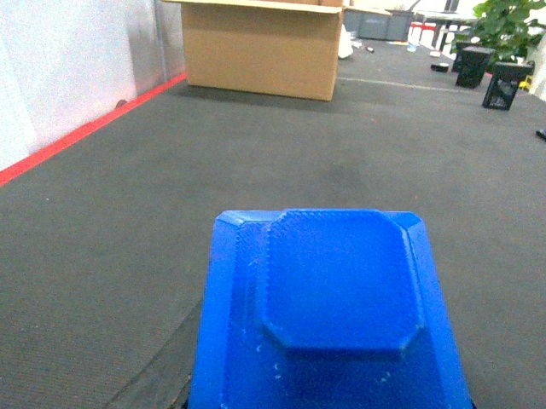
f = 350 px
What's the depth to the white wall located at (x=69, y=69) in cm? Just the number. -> 70.7
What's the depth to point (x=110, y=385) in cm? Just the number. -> 28.5
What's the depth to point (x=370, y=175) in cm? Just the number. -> 64.2
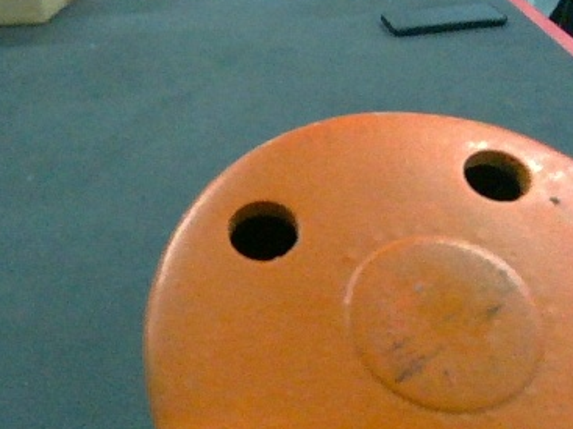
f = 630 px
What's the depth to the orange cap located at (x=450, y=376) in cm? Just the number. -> 6.9
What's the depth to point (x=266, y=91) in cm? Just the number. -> 76.7
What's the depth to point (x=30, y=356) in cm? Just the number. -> 39.3
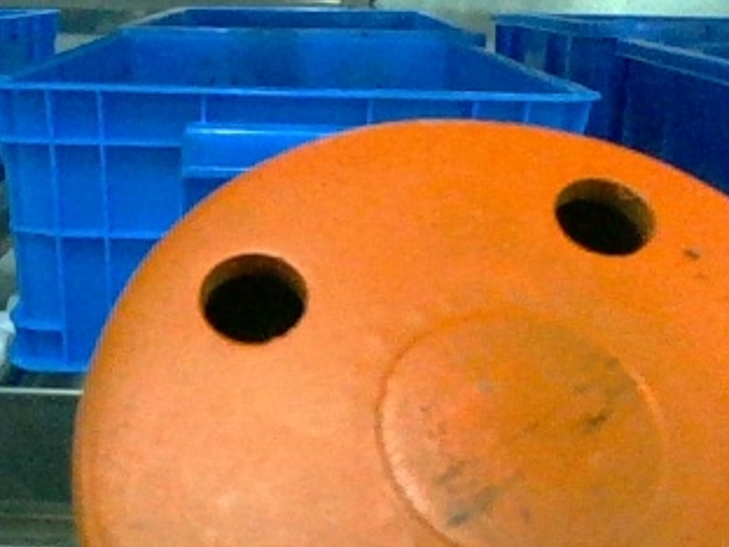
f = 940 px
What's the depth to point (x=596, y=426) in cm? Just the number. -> 7.7
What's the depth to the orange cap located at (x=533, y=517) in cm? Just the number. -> 7.3
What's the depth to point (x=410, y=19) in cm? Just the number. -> 92.7
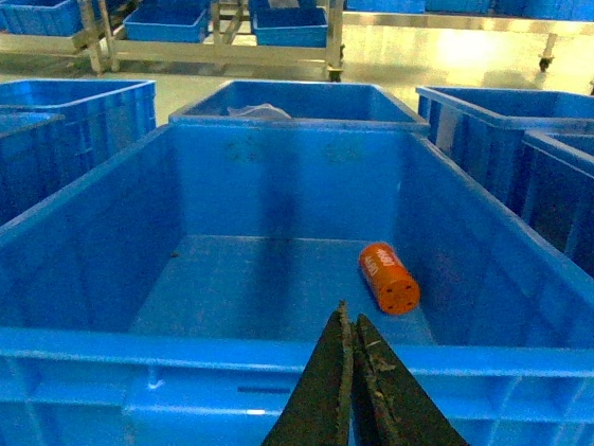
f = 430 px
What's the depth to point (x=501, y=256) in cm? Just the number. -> 28.5
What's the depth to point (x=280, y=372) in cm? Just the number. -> 16.2
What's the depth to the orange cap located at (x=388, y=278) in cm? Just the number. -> 43.4
